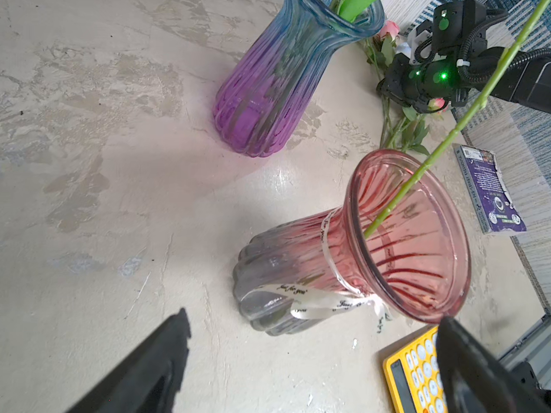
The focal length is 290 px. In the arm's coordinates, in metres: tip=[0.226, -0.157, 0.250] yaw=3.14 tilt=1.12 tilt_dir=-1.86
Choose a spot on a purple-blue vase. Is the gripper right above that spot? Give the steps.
Purple-blue vase: at (267, 91)
Going straight down, the gripper lands at: (177, 359)
Gap right in the picture ~ 0.018 m
Gap up in the picture ~ 0.223 m
Picture right, in the arm's axes = (cos(yaw), sin(yaw)) = (cos(3.14), sin(3.14)) = (-1.000, 0.002)
Picture up, in the arm's axes = (-sin(yaw), cos(yaw)) = (-0.002, -1.000)
Move = gap right * picture right + gap up * picture up = 0.018 * (-1.000, 0.002) + 0.223 * (-0.002, -1.000) = (-0.018, -0.223) m
New position = tip + move = (0.226, -0.157) + (-0.018, -0.223) = (0.208, -0.380) m
Distance to move = sqrt((-0.018)**2 + (-0.223)**2) = 0.224 m
Lined up (within 0.02 m)? 0.224 >= 0.02, so no
